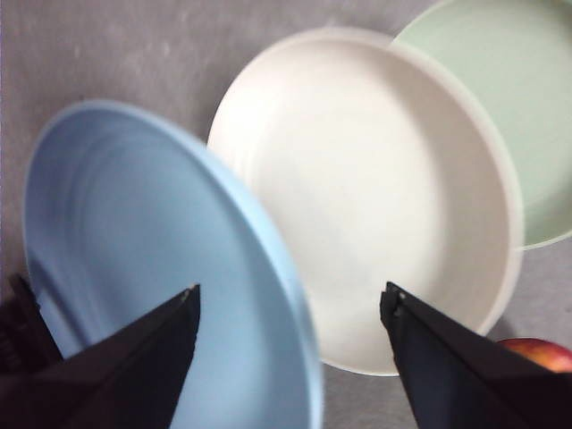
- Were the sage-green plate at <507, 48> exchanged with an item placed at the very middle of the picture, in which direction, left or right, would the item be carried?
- Right
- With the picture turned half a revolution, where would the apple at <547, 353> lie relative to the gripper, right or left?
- Left
